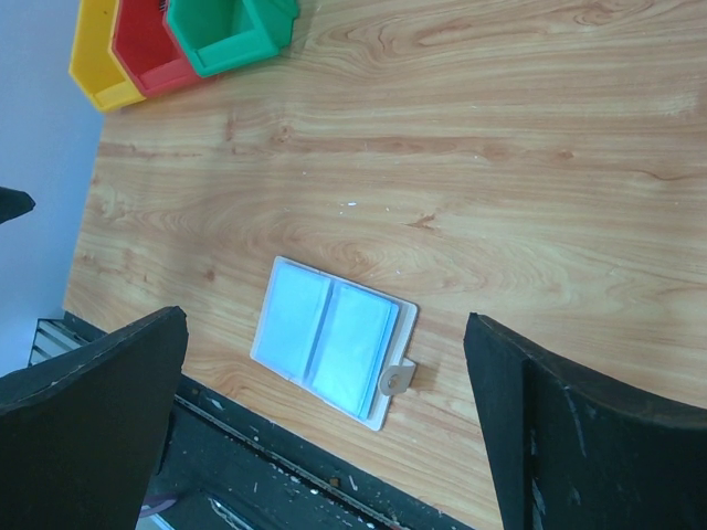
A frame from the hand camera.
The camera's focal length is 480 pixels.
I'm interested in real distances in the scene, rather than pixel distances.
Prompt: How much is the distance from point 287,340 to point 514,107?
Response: 0.268 meters

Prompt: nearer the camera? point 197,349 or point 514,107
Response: Point 514,107

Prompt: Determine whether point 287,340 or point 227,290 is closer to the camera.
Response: Point 287,340

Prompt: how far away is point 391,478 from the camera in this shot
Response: 0.361 meters

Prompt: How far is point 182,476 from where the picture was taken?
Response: 0.499 meters

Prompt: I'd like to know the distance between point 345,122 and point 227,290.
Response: 0.214 meters

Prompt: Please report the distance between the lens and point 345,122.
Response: 0.438 meters

